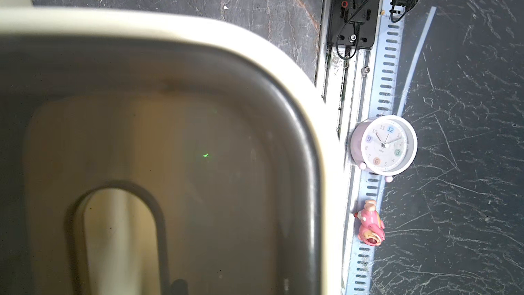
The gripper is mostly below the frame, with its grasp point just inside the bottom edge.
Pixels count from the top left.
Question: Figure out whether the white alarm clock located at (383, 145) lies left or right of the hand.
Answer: right

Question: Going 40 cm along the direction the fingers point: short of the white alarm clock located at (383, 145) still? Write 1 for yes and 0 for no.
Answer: 0

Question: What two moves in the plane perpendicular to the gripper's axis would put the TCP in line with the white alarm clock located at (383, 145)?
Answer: 20.5 cm right / 5.2 cm down

